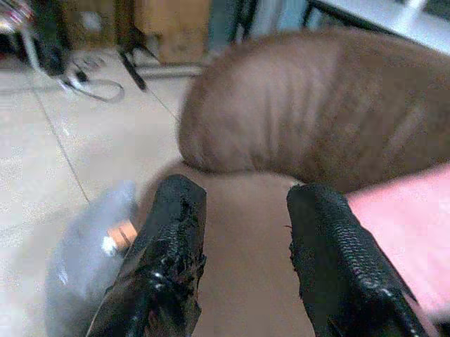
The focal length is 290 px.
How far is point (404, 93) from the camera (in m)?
0.604
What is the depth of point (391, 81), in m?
0.613
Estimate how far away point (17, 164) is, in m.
1.063
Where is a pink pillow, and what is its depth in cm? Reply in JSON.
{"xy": [405, 210], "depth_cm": 48.4}
